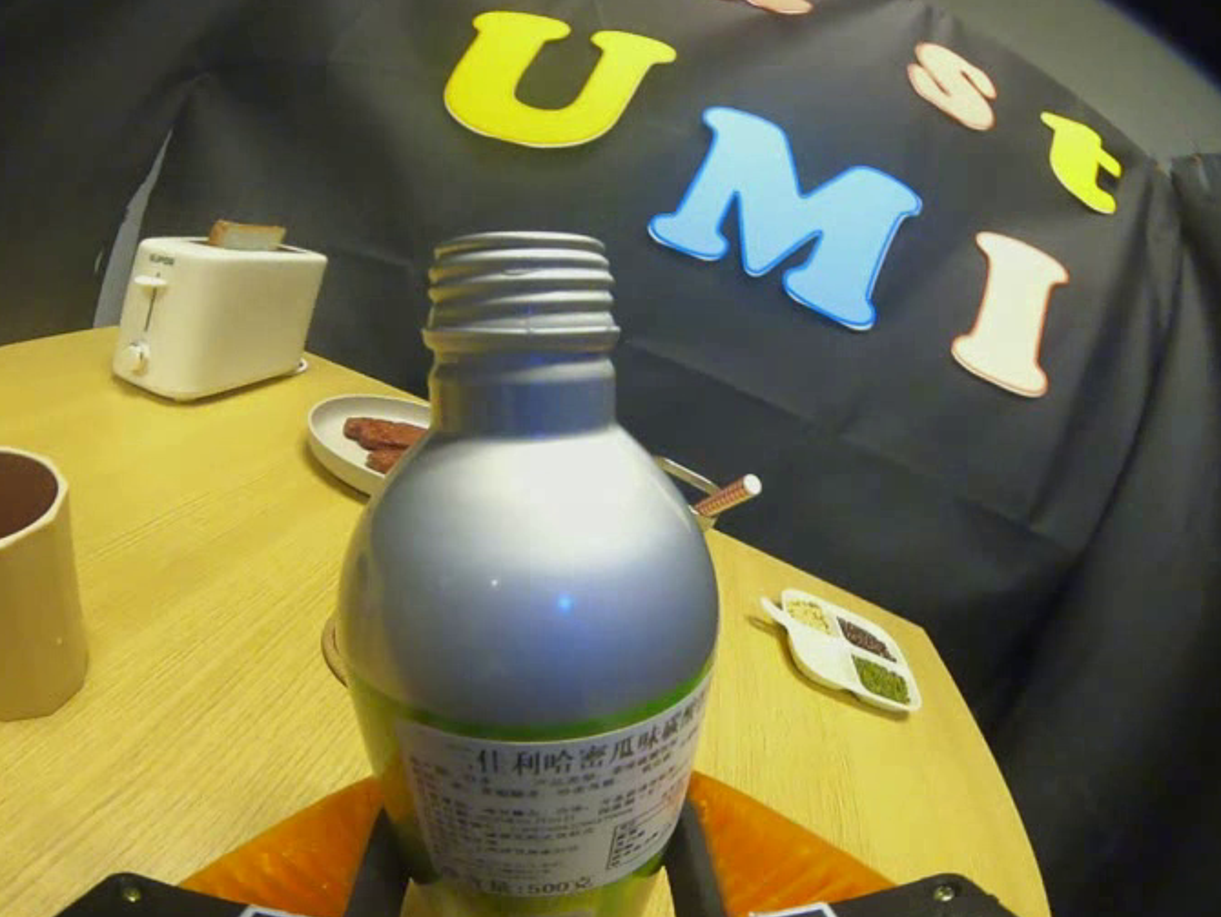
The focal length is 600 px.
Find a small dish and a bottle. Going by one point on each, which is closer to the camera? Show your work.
Small dish: at (842, 648), depth ≈ 47.0 cm
Bottle: at (525, 587), depth ≈ 7.6 cm
Comparison: 7.6 < 47.0
Closer: bottle
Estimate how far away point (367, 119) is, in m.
0.67
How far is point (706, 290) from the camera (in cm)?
68.0
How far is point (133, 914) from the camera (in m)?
0.06
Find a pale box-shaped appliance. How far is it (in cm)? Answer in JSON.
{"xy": [217, 301], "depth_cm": 45.5}
